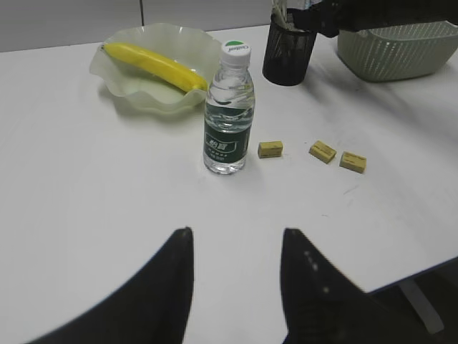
If a sheet were pulled sideways across the picture so it covered the bottle at x=229, y=115 before the erasers, which side would it come from, right or left?
left

Which way should the wrist camera pan, left or right, to push the erasers out of the image soonest?
left

